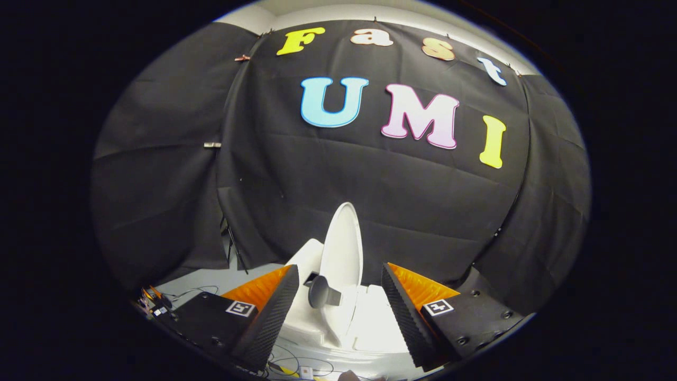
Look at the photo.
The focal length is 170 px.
The point at <419, 244> vs the point at <392, 144>, which is nearer the lens?
point at <392, 144>
Depth reading at the point at <260, 109>? (Unit: centimeters) A rough figure will do.
76
Estimate depth: the point at <312, 191>. (Unit: centimeters) A rough figure will do.
89
Please tell me the depth of the point at <328, 157> as seen from the camera. (Unit: centimeters) A rough figure will do.
81
How far off is the point at <311, 224> from whoever took this picture? (Unit: centimeters) A rough figure will do.
97
Compute the norm of the vector from the point at <328, 157> to the point at <392, 144>. (Unit: centimeters) A rough figure will do.
31
